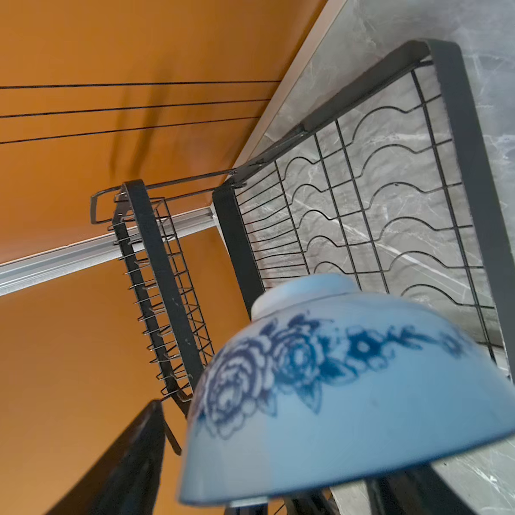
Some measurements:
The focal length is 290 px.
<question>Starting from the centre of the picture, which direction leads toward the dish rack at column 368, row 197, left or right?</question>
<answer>right</answer>
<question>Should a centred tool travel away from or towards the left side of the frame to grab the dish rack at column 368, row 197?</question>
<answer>away from</answer>
